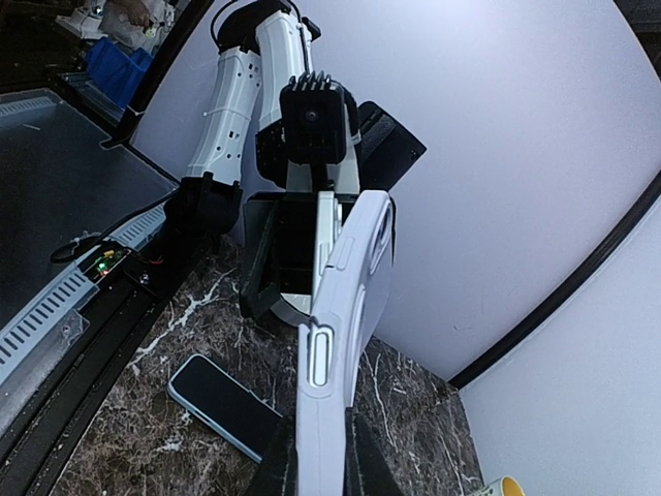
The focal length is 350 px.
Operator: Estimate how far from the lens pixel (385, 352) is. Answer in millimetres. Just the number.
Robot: 732
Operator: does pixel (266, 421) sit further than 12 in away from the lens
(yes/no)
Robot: yes
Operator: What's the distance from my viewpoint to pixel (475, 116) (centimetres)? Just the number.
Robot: 60.2
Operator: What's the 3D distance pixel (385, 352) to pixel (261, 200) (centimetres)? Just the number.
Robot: 59.8
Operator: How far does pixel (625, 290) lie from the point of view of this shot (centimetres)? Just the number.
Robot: 58.8
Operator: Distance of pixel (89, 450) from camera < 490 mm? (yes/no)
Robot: yes
